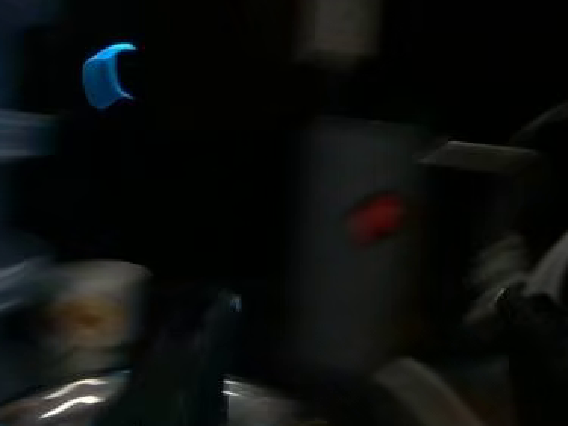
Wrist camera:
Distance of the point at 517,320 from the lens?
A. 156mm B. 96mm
B
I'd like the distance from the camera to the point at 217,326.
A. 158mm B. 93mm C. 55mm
B
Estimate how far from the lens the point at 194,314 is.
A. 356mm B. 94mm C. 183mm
B
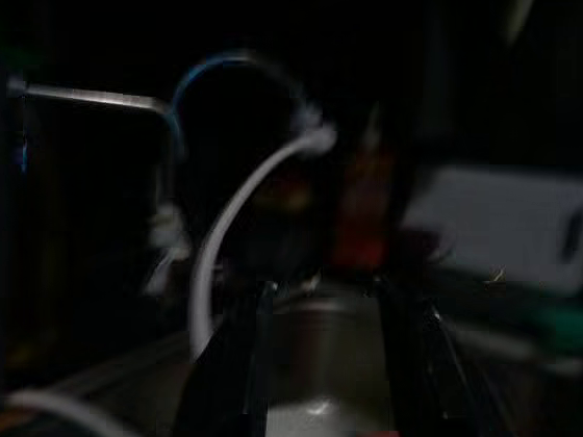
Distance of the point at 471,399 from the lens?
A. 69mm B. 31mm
A
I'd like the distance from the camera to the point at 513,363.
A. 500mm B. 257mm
A
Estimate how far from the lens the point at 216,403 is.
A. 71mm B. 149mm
A
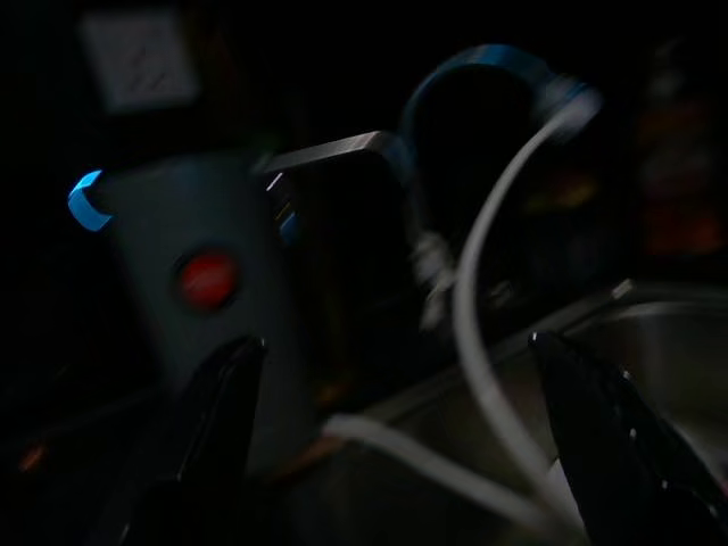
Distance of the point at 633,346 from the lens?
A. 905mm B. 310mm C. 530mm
C
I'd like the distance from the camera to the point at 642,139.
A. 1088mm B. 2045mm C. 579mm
C
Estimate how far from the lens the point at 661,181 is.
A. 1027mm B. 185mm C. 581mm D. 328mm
C
